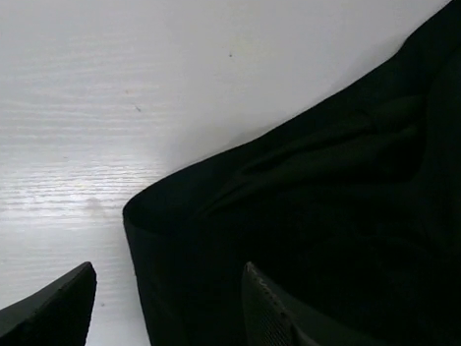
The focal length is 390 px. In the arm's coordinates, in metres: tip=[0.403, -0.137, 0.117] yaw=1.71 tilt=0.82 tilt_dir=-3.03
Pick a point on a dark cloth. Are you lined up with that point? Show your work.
Dark cloth: pixel (362, 203)
Spot straight below the gripper: (168, 242)
Error right in the image ≈ 0.119 m
Error up in the image ≈ 0.024 m
Image right, in the arm's axes = (cos(yaw), sin(yaw)) = (cos(1.71), sin(1.71)) = (-0.139, 0.990)
Image up, in the arm's axes = (-sin(yaw), cos(yaw)) = (-0.990, -0.139)
Move = error right × image right + error up × image up = 0.119 × (-0.139, 0.990) + 0.024 × (-0.990, -0.139) = (-0.040, 0.114) m
Goal = tip + move = (0.403, -0.137) + (-0.040, 0.114) = (0.363, -0.023) m
Distance to move = √((-0.040)² + 0.114²) = 0.121 m
Lined up (within 0.02 m)? 0.121 ≥ 0.02, so no
